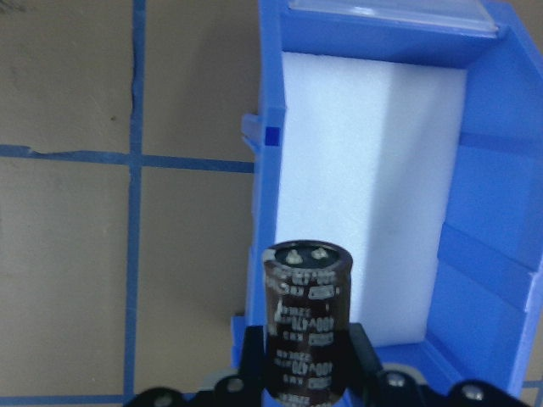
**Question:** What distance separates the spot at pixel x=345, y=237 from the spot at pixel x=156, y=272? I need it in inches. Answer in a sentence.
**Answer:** As the crow flies, the spot at pixel x=345, y=237 to the spot at pixel x=156, y=272 is 6.9 inches.

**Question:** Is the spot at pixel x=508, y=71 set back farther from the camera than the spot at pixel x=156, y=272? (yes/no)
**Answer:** no

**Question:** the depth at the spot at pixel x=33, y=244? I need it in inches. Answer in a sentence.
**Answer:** The spot at pixel x=33, y=244 has a depth from the camera of 13.1 inches.

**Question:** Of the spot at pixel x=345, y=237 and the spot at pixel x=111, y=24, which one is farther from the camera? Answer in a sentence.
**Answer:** Of the spot at pixel x=111, y=24 and the spot at pixel x=345, y=237, the more remote from the camera is the spot at pixel x=345, y=237.

